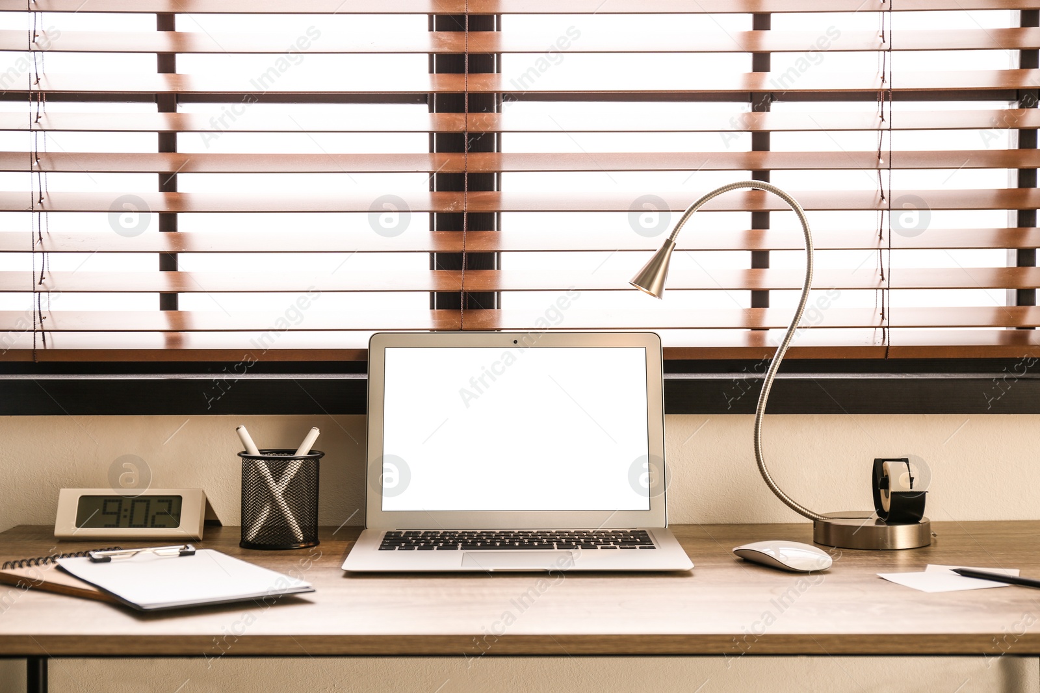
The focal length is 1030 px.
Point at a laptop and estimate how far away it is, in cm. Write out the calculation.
Position in the image: (515, 453)
Edge pixels: (368, 450), (662, 456)
Apparent size = sqrt((662 - 368)**2 + (456 - 450)**2) = 294 px
Real size ~ 32.5 cm
Depth = focal length * real size / apparent size = 1030 * 32.5 / 294 = 113.9 cm
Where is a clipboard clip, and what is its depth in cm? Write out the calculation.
Position in the image: (147, 550)
Edge pixels: (88, 556), (194, 549)
Apparent size = sqrt((194 - 88)**2 + (556 - 549)**2) = 106 px
Real size ~ 10.4 cm
Depth = focal length * real size / apparent size = 1030 * 10.4 / 106 = 101.1 cm
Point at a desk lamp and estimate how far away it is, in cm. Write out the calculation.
Position in the image: (823, 524)
Edge pixels: (691, 206), (870, 545)
Apparent size = sqrt((870 - 691)**2 + (545 - 206)**2) = 383 px
Real size ~ 40.4 cm
Depth = focal length * real size / apparent size = 1030 * 40.4 / 383 = 108.6 cm
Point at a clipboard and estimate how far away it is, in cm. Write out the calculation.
Position in the image: (179, 578)
Edge pixels: (58, 566), (312, 588)
Apparent size = sqrt((312 - 58)**2 + (588 - 566)**2) = 255 px
Real size ~ 23.1 cm
Depth = focal length * real size / apparent size = 1030 * 23.1 / 255 = 93.3 cm
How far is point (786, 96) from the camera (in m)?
1.290
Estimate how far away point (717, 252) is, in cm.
129.8
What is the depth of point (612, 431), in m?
1.146
